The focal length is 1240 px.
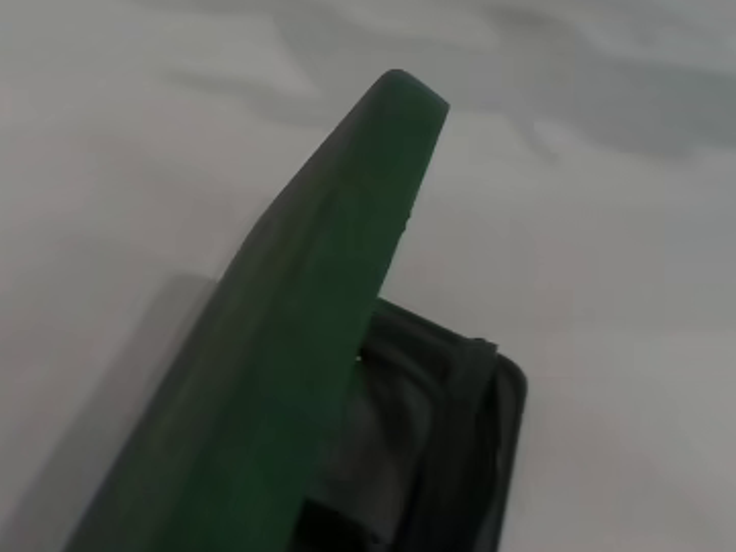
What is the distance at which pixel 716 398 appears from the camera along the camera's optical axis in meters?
0.375

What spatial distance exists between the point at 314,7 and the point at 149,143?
0.133m

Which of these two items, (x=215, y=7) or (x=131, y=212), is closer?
(x=131, y=212)

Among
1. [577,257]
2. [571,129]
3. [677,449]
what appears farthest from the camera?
[571,129]

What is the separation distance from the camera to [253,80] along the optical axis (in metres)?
0.414

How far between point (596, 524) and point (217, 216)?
0.130 m

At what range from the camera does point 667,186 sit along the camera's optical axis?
18.36 inches

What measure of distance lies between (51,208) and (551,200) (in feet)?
0.584

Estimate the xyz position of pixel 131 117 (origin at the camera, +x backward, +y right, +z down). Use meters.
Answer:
(-0.370, -0.071, -0.048)

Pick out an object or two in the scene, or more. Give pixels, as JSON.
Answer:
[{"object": "green glasses case", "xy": [274, 396]}]

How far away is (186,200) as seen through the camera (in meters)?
0.349

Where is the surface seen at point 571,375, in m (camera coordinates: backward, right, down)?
(-0.356, 0.057, 0.028)

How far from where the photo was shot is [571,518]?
0.312 metres

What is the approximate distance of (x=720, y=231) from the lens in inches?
17.90

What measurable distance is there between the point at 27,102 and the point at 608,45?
0.928 feet

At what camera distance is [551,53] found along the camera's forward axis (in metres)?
0.518

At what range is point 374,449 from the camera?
301 millimetres

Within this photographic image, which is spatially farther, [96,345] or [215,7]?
[215,7]
